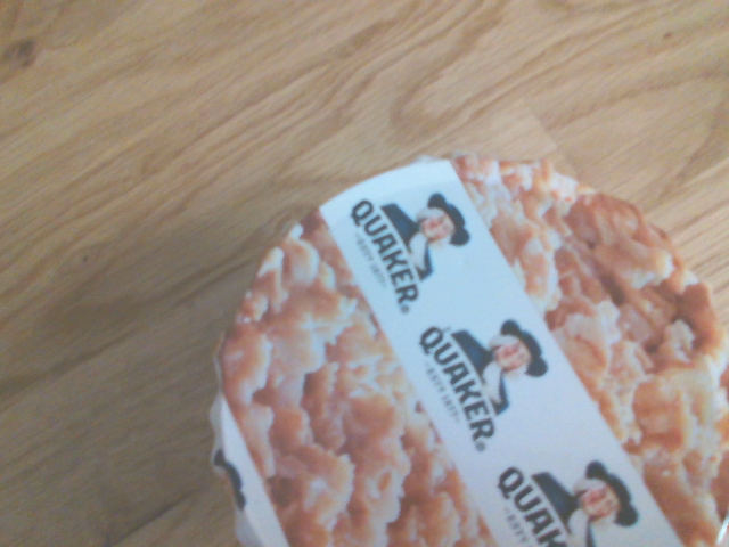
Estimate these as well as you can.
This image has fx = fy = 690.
Please report the distance between the lens and the spot at (x=89, y=290). A rough figure will do.

roughly 23 cm

The spot at (x=158, y=327) to the spot at (x=253, y=442), how far? A rough figure will do.

roughly 10 cm

Could you estimate how far the spot at (x=213, y=337) is from the camera? A rough figure will do.

roughly 22 cm

